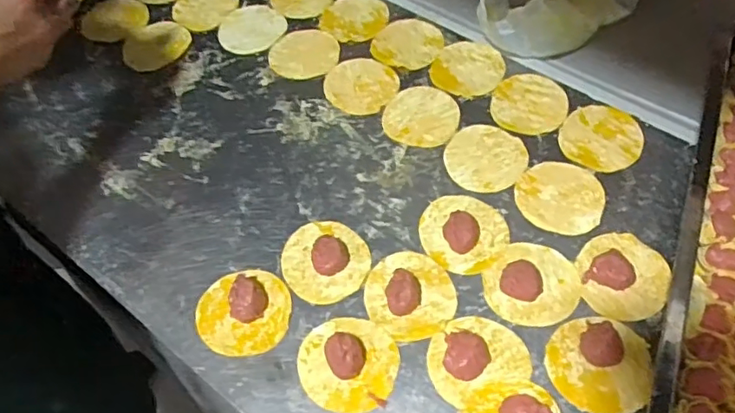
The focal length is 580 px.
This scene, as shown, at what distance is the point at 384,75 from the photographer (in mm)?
676

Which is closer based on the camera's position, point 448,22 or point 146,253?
point 146,253

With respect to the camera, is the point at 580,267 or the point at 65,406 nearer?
the point at 580,267

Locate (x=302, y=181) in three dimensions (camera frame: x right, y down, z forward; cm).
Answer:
(-6.7, -2.5, 59.9)

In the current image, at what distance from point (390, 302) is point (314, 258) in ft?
0.269

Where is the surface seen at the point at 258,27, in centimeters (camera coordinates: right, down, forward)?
(-13.7, -22.5, 73.3)

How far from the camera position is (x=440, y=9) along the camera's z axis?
73.8 centimetres

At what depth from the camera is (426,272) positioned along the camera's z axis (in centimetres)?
54.1

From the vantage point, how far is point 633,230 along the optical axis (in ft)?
1.812

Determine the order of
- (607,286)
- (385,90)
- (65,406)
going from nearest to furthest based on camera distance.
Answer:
1. (607,286)
2. (385,90)
3. (65,406)

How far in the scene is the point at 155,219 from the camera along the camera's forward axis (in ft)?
1.911

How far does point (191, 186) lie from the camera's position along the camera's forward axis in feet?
1.984

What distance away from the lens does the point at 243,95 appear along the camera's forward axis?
0.665 meters

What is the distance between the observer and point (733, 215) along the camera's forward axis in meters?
0.519

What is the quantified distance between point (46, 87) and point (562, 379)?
64.4 cm

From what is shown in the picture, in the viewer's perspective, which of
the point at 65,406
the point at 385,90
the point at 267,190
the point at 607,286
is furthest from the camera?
the point at 65,406

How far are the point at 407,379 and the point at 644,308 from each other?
8.51 inches

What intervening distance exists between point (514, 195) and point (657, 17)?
298 millimetres

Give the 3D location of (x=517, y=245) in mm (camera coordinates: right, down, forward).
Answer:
(142, 37, 552)

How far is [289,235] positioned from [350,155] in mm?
109

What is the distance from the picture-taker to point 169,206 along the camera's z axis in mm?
591

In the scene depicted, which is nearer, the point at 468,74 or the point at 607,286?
the point at 607,286

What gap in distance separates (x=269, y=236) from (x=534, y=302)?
25.6 cm
